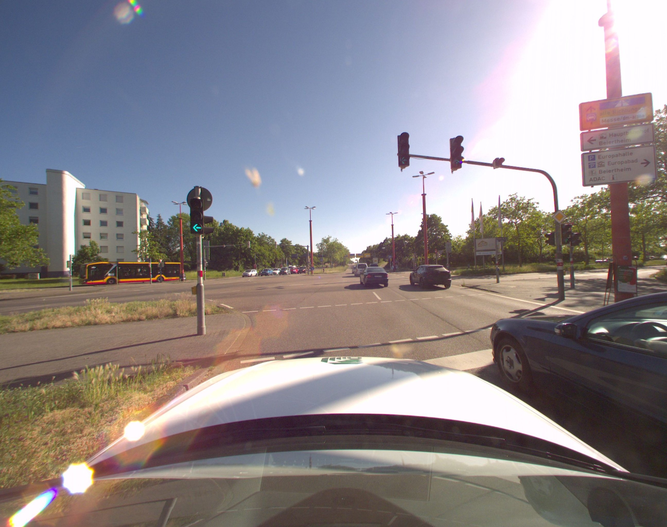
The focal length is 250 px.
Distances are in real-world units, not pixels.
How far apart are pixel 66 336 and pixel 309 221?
42423 millimetres

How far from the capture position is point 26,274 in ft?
158

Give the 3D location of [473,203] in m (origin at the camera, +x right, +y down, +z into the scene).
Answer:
(18.16, -7.75, 33.53)

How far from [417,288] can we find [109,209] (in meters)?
68.3

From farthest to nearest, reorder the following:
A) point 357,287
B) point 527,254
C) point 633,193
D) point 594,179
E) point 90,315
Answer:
1. point 527,254
2. point 633,193
3. point 357,287
4. point 594,179
5. point 90,315

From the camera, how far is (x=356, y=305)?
31.9ft

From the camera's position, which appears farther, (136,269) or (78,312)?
(136,269)

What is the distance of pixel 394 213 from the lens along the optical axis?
53.7 m

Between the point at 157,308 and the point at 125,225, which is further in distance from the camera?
the point at 125,225

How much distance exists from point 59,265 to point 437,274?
67255 mm

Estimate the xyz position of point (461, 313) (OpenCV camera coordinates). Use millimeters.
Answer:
(3889, 1595, 7902)

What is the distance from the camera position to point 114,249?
5467 cm

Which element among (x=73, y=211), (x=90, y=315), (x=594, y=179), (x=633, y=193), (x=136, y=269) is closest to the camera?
(x=90, y=315)

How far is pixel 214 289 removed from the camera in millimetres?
18674

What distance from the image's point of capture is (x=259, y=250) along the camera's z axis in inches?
3034

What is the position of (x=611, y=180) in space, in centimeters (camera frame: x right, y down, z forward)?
(930, -273, 850)

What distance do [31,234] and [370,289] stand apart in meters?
48.3

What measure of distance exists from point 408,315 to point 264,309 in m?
5.27

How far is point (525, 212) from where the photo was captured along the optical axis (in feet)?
118

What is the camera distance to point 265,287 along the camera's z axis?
18588mm

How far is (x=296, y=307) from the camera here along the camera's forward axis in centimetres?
966

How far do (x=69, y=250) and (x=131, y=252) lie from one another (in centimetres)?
947

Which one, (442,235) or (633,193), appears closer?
(633,193)
